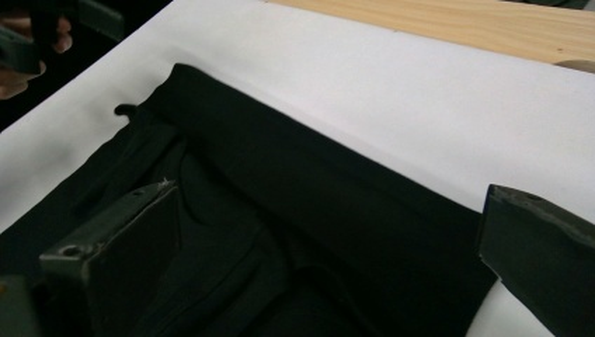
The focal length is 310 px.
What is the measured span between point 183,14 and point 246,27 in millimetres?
154

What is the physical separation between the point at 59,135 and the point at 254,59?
276 mm

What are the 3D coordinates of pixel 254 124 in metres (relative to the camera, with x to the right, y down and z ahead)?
(-0.038, -0.040, 0.278)

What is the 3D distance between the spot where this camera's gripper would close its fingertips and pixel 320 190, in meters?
0.11

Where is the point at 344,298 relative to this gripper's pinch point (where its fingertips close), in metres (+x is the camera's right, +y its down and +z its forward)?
(0.017, 0.063, 0.051)

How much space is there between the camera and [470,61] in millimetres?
246

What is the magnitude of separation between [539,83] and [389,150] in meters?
0.12

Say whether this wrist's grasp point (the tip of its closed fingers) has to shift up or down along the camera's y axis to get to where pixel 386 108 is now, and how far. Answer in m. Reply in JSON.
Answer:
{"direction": "up", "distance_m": 0.055}

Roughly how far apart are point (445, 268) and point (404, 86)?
0.15 m

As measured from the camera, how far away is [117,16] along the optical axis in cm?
28.1

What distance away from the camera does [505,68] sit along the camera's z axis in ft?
0.76

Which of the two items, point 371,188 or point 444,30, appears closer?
point 371,188

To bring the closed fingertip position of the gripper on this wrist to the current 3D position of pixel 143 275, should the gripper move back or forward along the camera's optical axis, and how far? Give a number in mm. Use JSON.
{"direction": "back", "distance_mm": 43}

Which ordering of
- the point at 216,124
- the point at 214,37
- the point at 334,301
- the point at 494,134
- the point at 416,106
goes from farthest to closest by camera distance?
the point at 214,37
the point at 216,124
the point at 416,106
the point at 494,134
the point at 334,301

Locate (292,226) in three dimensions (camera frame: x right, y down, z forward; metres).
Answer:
(-0.003, 0.040, 0.210)

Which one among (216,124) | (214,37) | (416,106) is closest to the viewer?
(416,106)

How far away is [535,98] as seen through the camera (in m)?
0.21

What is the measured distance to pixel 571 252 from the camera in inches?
2.48

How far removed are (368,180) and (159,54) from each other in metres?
0.36

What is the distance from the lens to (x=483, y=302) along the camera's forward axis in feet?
0.51

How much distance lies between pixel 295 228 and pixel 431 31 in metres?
0.25

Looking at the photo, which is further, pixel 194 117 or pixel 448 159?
pixel 194 117

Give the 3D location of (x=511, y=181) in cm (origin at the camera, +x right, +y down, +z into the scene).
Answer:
(13.1, 0.8, 18.6)

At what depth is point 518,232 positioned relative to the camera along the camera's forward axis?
75mm

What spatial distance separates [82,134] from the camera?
0.37 meters

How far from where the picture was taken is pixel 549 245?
0.07 metres
